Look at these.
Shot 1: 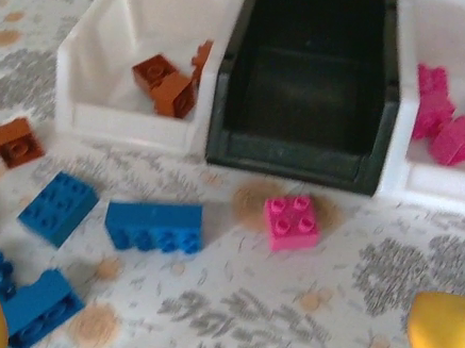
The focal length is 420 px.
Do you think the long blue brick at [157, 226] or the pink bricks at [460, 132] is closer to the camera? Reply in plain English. Of the long blue brick at [157, 226] and the pink bricks at [460, 132], nearest the camera position is the long blue brick.
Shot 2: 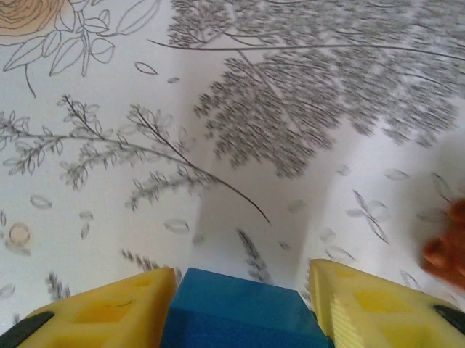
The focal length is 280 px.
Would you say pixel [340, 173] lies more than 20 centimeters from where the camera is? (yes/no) No.
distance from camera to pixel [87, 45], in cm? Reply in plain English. Measured from the camera, pixel [87, 45] is 10.5 centimeters away.
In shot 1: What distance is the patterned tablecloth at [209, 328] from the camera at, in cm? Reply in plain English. The distance between the lens and the patterned tablecloth at [209, 328] is 26.3 centimeters.
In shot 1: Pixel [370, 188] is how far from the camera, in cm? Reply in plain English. The estimated depth of pixel [370, 188] from the camera is 28.9 centimeters.
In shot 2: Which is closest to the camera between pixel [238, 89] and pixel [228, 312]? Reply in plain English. Between pixel [238, 89] and pixel [228, 312], the one more in the foreground is pixel [228, 312].
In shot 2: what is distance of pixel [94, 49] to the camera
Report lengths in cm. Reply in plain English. Along the camera's viewing axis, pixel [94, 49] is 10.5 centimeters out.
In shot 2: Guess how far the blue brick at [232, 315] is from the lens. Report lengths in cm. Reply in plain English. Looking through the camera, the blue brick at [232, 315] is about 7.3 centimeters away.
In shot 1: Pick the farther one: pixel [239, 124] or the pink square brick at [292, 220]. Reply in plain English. Of pixel [239, 124] and the pink square brick at [292, 220], the camera is farther from pixel [239, 124].
